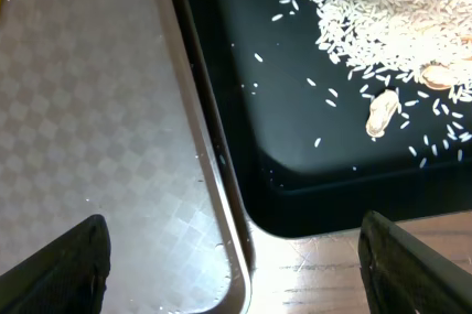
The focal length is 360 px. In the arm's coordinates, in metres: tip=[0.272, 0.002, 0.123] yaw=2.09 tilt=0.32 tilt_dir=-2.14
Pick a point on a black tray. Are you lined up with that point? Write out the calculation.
Black tray: pixel (312, 186)
Going straight down, the gripper lands at: (260, 138)
Offset right in the picture ≈ 0.034 m
Offset up in the picture ≈ -0.030 m
Picture right, in the arm's axes = (cos(yaw), sin(yaw)) = (cos(2.09), sin(2.09)) = (-0.496, 0.868)
Picture up, in the arm's axes = (-sin(yaw), cos(yaw)) = (-0.868, -0.496)
Move = offset right · picture right + offset up · picture up = 0.034 · (-0.496, 0.868) + (-0.030) · (-0.868, -0.496) = (0.009, 0.044) m
Goal = tip + move = (0.272, 0.002) + (0.009, 0.044) = (0.281, 0.046) m
Length of the move = √(0.009² + 0.044²) = 0.045 m
Lined up (within 0.02 m)? 0.045 ≥ 0.02, so no
